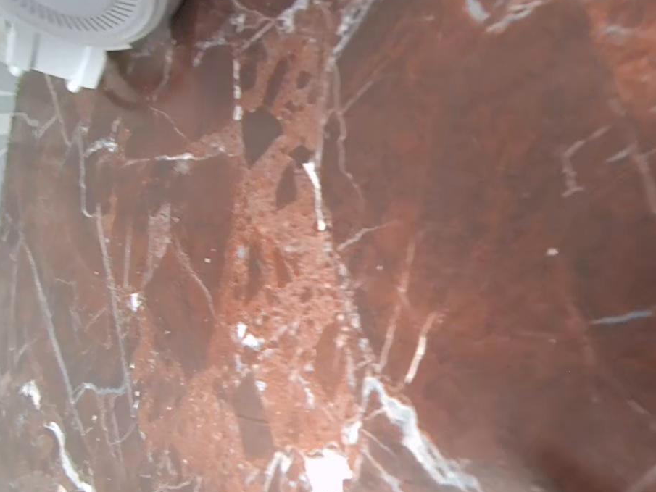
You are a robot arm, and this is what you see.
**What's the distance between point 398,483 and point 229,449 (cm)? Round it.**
9 cm

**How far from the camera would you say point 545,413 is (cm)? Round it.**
10 cm

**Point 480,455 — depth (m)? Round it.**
0.12 m

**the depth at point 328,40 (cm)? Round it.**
19 cm

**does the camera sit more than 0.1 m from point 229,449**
yep

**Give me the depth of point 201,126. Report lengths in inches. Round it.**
10 in

